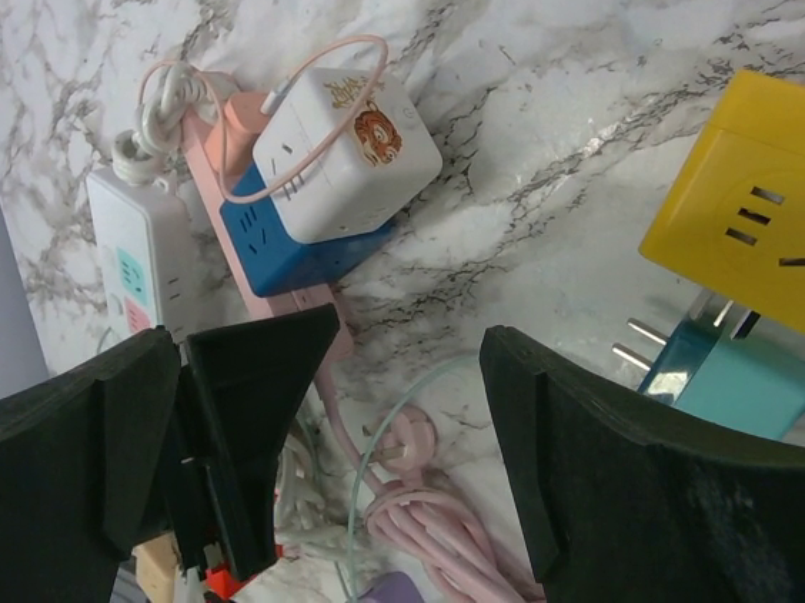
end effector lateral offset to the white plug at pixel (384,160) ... Right 2 centimeters
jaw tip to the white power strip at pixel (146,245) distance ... 24 centimeters
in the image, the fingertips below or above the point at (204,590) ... Above
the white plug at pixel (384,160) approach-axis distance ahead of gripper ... 10 centimeters
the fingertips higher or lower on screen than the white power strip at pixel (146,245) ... Lower
